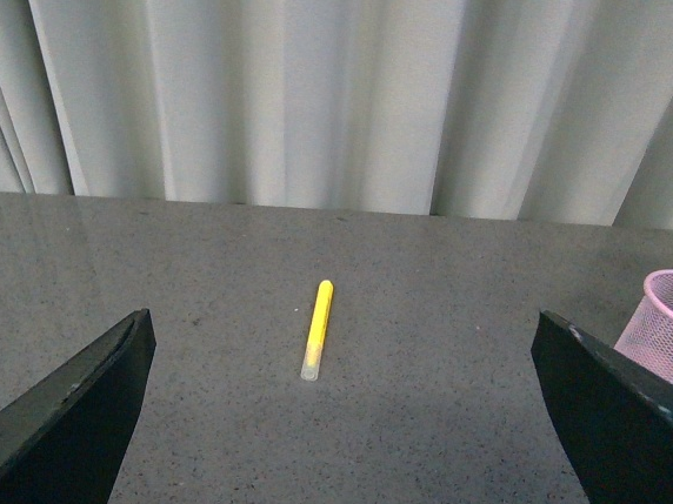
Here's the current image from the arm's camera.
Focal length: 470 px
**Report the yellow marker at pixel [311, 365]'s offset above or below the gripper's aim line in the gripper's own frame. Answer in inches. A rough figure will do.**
Down: 10 in.

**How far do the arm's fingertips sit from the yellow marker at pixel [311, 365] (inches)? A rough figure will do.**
About 13 in.

